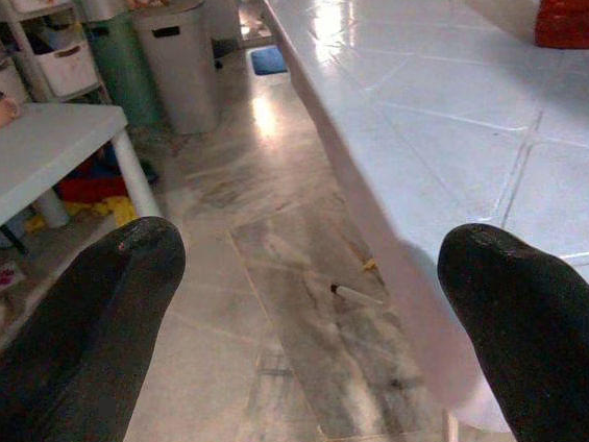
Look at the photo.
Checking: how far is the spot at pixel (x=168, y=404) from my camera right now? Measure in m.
It's about 0.876 m away.
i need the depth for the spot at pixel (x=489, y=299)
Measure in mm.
It's roughly 82 mm from the lens.
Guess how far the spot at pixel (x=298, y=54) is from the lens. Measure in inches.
It's roughly 15.9 in from the lens.
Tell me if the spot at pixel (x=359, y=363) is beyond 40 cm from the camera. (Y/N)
Y
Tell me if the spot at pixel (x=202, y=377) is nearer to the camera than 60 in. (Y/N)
Y
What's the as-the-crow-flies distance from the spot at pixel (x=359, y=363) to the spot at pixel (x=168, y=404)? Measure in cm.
Roughly 41.3 cm.
